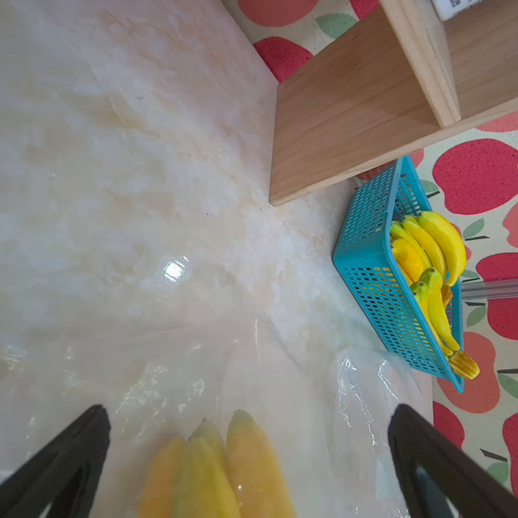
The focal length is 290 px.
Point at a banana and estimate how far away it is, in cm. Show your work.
Position in the image: (434, 223)
Opposite edges: (431, 212), (460, 274)
Size in the image = sqrt((460 - 431)^2 + (274 - 212)^2) = 68 px
Real size ≈ 13.5 cm
Distance from the camera = focal length * real size / size in the image = 290 * 13.5 / 68 = 57.6 cm
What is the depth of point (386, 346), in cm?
56.1
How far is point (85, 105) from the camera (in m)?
0.237
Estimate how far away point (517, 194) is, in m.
0.568
